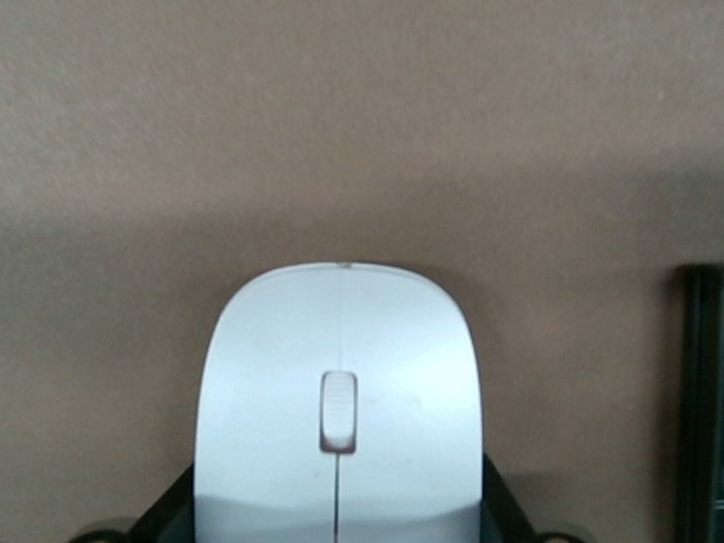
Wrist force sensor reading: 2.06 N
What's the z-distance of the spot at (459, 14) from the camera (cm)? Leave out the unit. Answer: 13.5
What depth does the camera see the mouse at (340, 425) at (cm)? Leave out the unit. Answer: 12.6
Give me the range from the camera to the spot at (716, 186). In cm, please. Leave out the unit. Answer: 13.7
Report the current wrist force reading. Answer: 2.06 N
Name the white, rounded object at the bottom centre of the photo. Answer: A computer mouse
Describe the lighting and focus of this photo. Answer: The photo is dimly lit and slightly blurry, with soft shadows.
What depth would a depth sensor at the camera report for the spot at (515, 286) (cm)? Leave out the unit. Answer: 14.2
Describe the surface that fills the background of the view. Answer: It is a plain, brownish surface with a fine grainy look.
